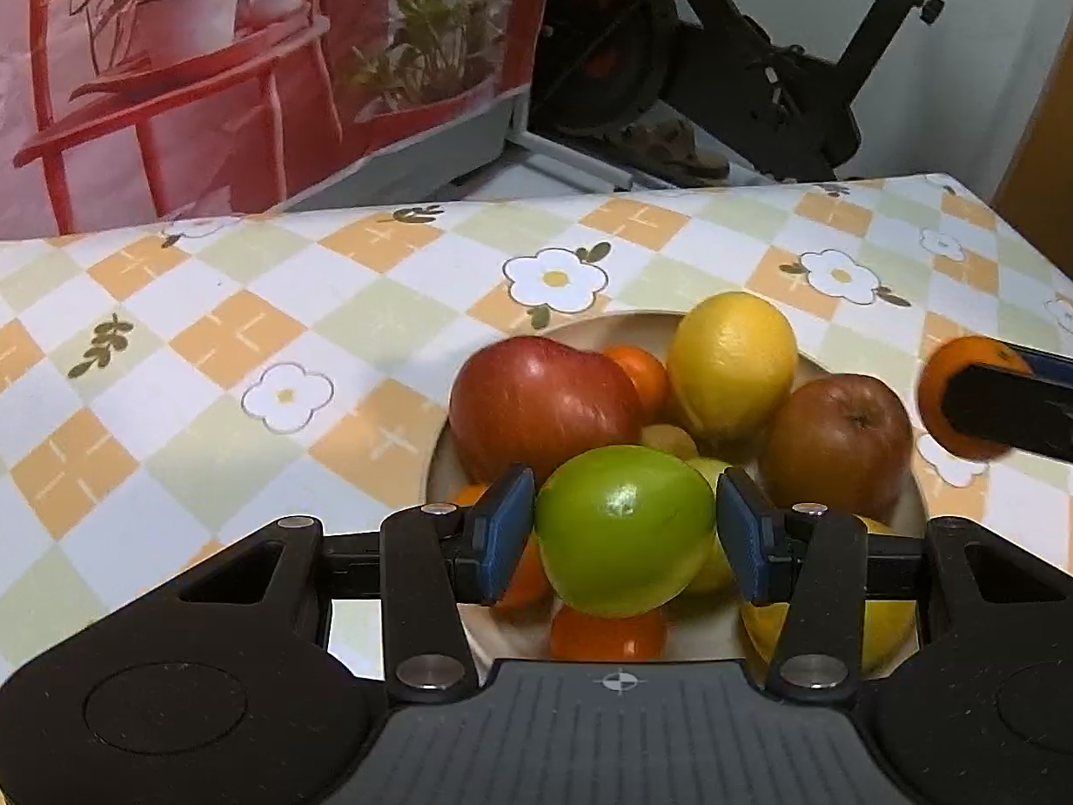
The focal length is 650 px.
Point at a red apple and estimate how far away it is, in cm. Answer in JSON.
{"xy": [530, 399], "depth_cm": 21.0}
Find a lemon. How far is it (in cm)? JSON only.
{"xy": [733, 356], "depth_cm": 25.0}
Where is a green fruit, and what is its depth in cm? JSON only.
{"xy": [622, 521], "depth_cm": 14.2}
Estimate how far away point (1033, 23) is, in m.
1.018
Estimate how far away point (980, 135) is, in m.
1.203
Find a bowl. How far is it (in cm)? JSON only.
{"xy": [511, 631], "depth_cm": 19.0}
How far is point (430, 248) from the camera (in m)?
0.358
